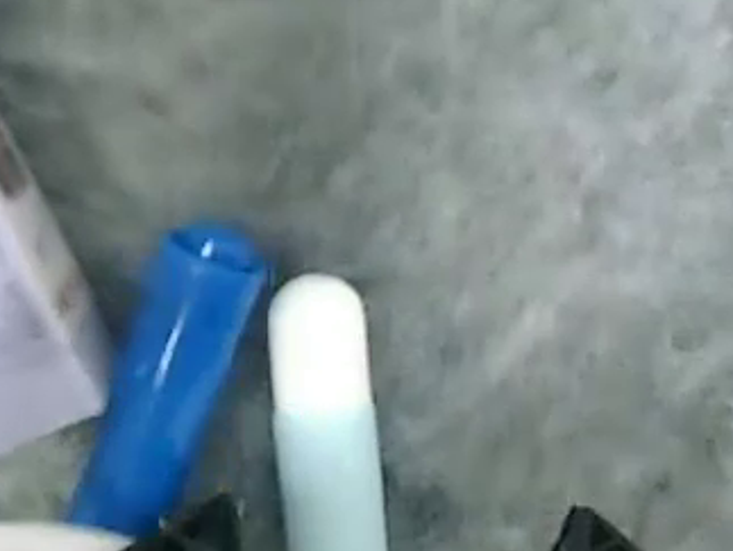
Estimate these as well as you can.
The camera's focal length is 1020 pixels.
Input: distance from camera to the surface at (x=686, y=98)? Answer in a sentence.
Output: The camera sees the surface at (x=686, y=98) at a depth of 4.9 in.
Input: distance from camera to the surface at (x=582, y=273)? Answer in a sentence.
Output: The camera sees the surface at (x=582, y=273) at a depth of 5.0 in.
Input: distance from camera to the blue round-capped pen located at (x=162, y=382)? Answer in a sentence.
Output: The camera sees the blue round-capped pen located at (x=162, y=382) at a depth of 4.4 in.
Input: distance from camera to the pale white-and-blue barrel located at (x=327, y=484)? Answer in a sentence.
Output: The camera sees the pale white-and-blue barrel located at (x=327, y=484) at a depth of 4.6 in.
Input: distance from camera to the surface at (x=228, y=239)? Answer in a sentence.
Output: The camera sees the surface at (x=228, y=239) at a depth of 4.4 in.
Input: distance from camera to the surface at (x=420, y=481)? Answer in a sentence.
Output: The camera sees the surface at (x=420, y=481) at a depth of 5.1 in.
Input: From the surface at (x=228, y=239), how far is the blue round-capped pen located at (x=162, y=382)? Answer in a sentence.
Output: The real-world distance between the surface at (x=228, y=239) and the blue round-capped pen located at (x=162, y=382) is approximately 0.7 in.
